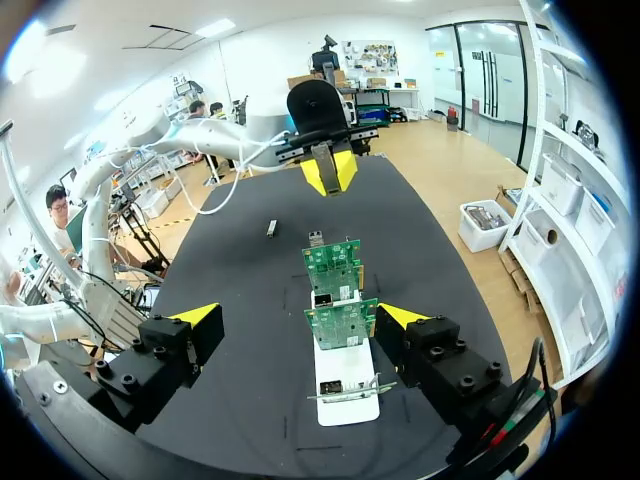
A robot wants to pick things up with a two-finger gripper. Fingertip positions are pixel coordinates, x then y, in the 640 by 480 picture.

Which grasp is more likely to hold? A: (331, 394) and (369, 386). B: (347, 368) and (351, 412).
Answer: B

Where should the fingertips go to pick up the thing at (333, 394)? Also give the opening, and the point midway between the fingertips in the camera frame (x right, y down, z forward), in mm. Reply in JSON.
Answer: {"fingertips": [[349, 371], [352, 409]], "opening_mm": 37, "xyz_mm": [37, 131, 138]}

